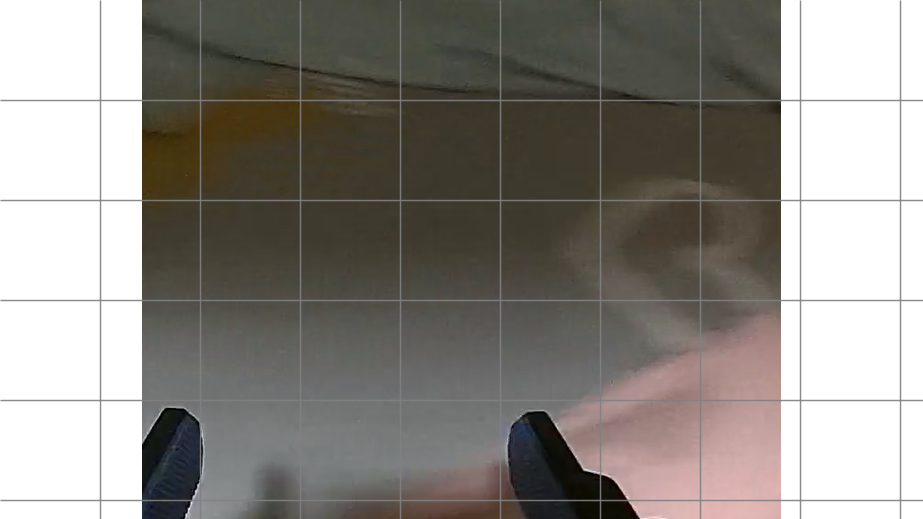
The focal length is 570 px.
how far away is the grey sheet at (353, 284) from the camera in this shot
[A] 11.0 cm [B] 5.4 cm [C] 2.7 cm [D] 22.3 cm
D
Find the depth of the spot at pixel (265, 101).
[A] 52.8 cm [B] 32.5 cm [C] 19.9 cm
B
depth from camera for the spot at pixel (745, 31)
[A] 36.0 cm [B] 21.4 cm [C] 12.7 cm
A
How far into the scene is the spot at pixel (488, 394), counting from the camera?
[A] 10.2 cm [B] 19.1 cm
B
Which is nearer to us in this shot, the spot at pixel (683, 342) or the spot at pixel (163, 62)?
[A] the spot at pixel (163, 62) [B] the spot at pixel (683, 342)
B
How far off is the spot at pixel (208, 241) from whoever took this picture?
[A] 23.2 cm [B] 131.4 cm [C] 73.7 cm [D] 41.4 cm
A
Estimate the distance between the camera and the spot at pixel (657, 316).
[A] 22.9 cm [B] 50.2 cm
A
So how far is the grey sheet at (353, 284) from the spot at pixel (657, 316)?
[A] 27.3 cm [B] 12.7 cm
B
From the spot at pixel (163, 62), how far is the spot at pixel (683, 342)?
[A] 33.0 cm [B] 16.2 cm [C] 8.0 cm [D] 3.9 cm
A
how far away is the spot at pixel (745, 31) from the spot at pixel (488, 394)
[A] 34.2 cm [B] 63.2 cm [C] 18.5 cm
A
